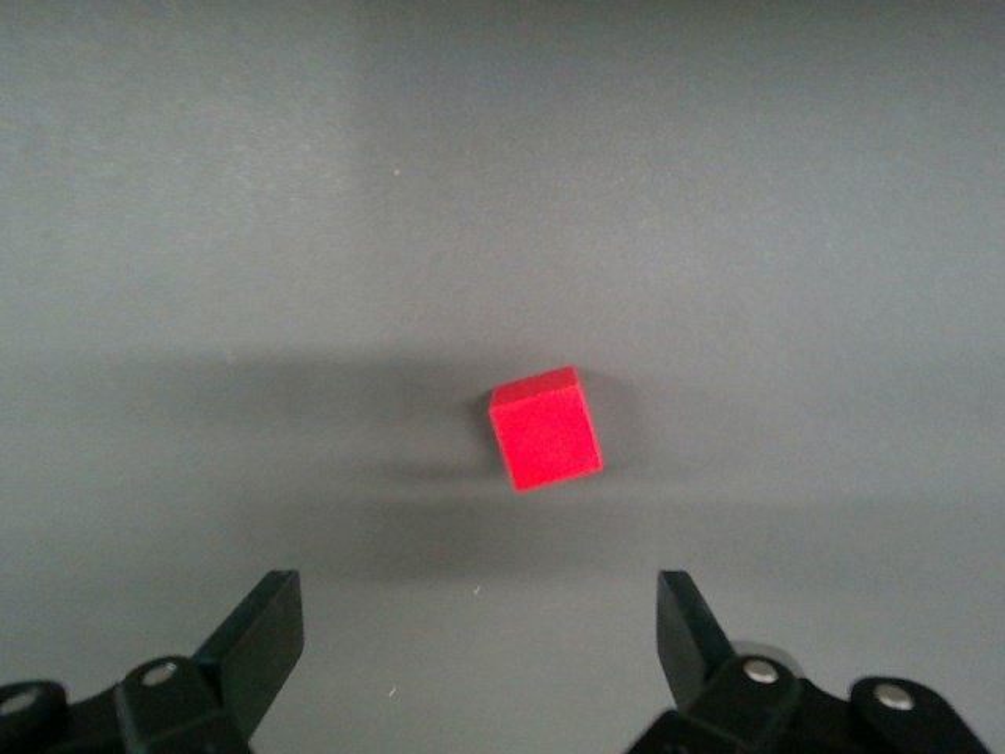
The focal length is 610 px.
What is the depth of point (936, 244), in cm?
24.7
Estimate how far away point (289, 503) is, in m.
0.273
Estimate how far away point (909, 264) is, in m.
0.248
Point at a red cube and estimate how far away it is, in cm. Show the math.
Location: (544, 428)
Opposite edges: (496, 444), (590, 417)
Size in the image = √((590 − 496)² + (444 − 417)²) = 98 px
Physical size ≈ 3.6 cm
Distance from the camera = focal length × physical size ÷ size in the image = 610 × 3.6 ÷ 98 = 22.4 cm
